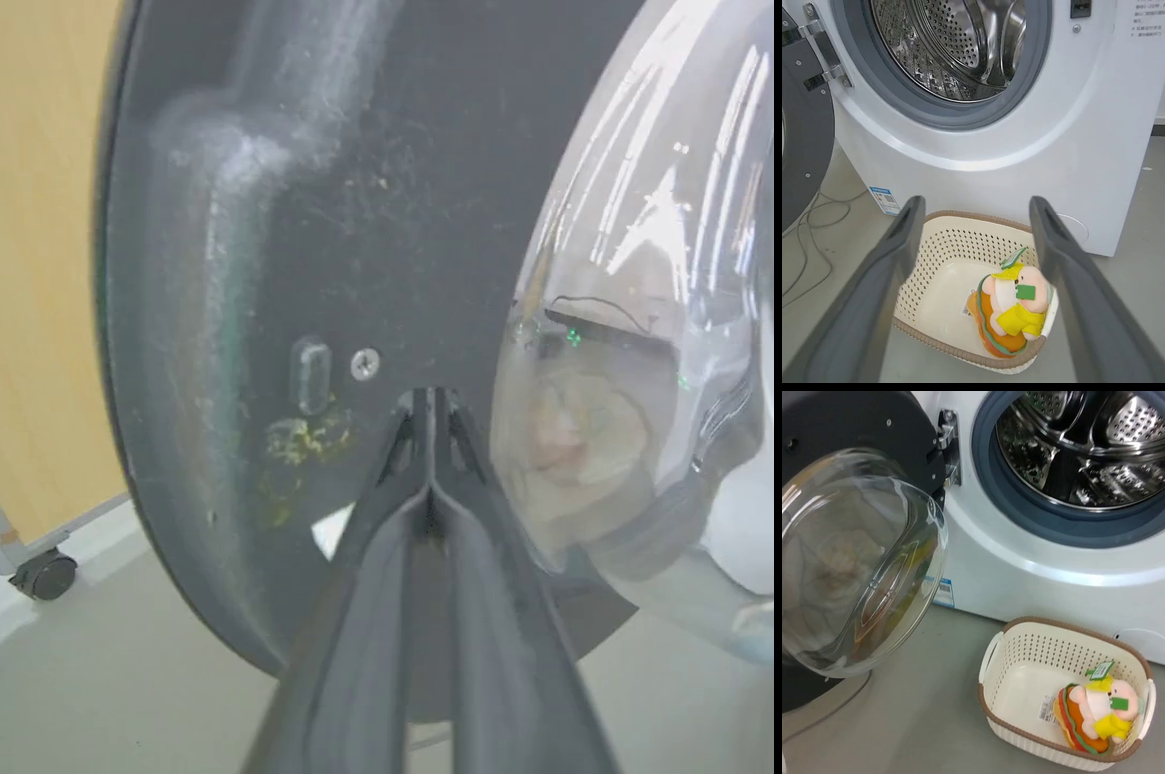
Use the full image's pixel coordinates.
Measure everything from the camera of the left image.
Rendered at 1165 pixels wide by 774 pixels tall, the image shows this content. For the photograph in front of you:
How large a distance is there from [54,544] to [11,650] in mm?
146

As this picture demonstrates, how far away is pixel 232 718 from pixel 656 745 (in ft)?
1.45

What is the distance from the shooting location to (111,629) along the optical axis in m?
0.71

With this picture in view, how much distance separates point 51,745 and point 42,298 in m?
0.51

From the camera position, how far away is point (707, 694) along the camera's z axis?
52.5cm

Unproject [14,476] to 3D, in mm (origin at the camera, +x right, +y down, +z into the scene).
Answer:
(-490, 118, 733)

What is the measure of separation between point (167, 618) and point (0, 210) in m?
0.53

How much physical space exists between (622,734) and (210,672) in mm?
460

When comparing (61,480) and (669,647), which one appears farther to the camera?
(61,480)

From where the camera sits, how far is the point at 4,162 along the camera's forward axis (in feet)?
1.96

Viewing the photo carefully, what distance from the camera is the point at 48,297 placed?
0.68 m

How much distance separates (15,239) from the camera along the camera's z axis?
0.63m

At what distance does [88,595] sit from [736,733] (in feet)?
2.67

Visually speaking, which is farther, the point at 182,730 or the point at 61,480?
the point at 61,480

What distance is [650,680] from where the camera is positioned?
549 millimetres

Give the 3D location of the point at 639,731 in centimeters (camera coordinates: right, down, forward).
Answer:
(25.5, 35.2, 50.9)

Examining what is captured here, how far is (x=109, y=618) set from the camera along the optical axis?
725mm

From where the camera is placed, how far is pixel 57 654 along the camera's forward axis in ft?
2.26

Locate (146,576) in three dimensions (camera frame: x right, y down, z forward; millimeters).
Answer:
(-341, 269, 783)

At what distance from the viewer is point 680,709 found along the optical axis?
518 mm
